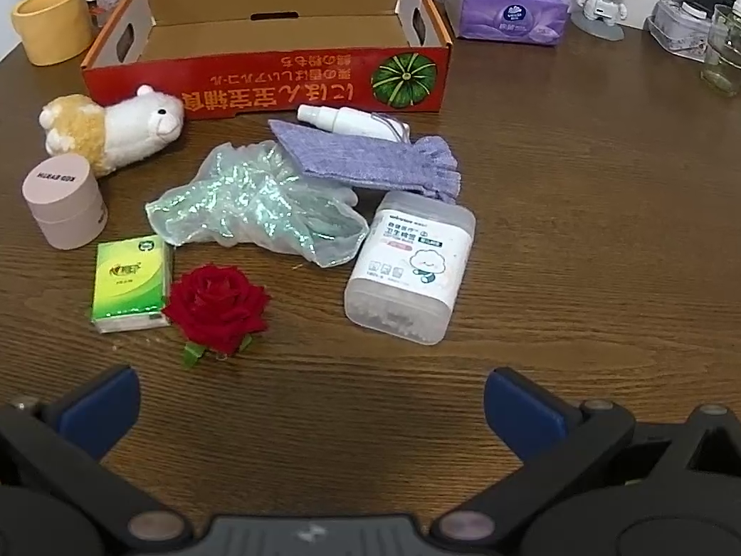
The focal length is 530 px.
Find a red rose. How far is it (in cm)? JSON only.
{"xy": [218, 302], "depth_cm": 30.5}
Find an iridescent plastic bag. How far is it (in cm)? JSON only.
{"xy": [253, 205], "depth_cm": 32.9}
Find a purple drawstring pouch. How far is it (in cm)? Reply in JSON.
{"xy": [364, 155], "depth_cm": 33.1}
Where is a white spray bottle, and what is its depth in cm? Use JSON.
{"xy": [346, 119], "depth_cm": 43.1}
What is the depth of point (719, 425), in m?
0.068
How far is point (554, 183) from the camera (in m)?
0.413
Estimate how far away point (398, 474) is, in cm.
26.3
